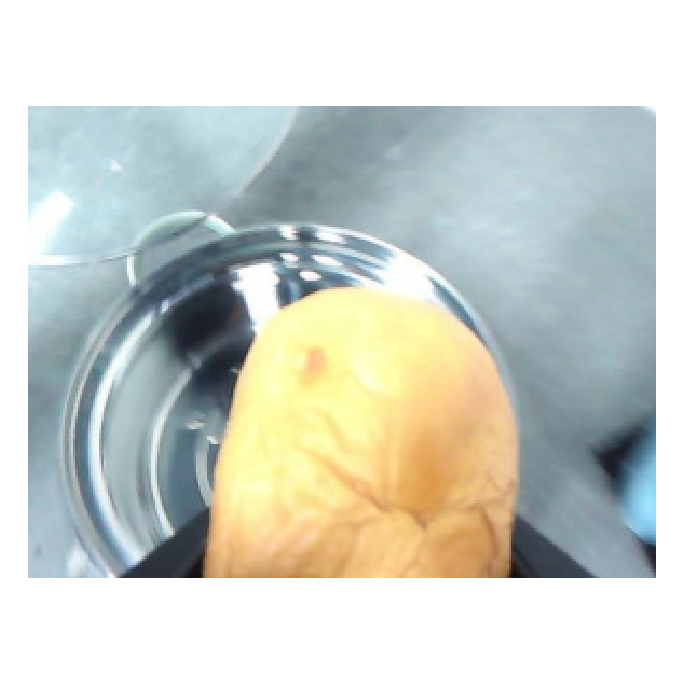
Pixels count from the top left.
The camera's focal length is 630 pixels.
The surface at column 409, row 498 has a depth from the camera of 0.080 m.
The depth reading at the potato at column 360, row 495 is 0.078 m.
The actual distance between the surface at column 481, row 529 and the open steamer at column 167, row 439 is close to 0.337 m.
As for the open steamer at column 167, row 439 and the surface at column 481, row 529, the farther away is the open steamer at column 167, row 439.
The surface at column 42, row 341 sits 0.497 m from the camera.
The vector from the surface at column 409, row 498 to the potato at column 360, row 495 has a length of 0.006 m.
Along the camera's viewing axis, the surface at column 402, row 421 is 0.082 m out.
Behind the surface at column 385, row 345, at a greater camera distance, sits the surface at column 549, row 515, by 0.363 m.
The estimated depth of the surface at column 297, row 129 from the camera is 0.577 m.
